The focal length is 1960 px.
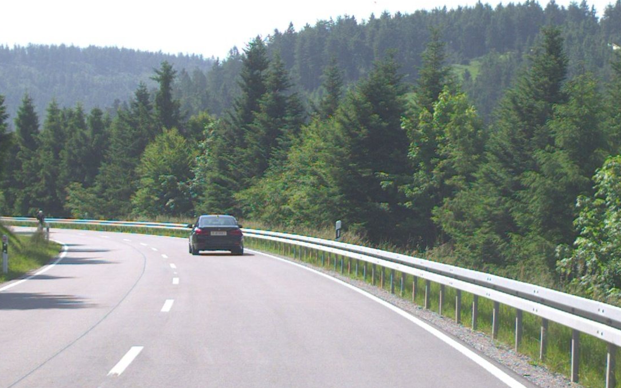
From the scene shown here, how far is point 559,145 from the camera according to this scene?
6605 centimetres

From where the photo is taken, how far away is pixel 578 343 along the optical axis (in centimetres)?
2046

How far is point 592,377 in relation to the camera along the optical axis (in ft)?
61.3

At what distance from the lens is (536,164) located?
6656 cm

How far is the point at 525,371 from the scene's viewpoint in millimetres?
19174

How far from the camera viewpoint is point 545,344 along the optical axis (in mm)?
22556

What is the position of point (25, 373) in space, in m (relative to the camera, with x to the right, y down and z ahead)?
(-2.72, 1.70, 18.73)

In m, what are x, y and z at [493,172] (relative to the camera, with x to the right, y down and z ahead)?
(7.34, -0.86, 78.71)

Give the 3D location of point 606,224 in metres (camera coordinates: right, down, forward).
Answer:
(6.77, 0.70, 44.83)

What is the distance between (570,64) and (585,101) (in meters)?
1.61

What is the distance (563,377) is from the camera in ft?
63.0

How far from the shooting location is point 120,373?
61.2 ft

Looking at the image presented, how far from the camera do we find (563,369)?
20.0 meters

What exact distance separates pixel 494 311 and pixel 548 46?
4838 centimetres

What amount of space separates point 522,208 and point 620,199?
20.9 m

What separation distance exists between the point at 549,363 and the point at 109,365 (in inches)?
177
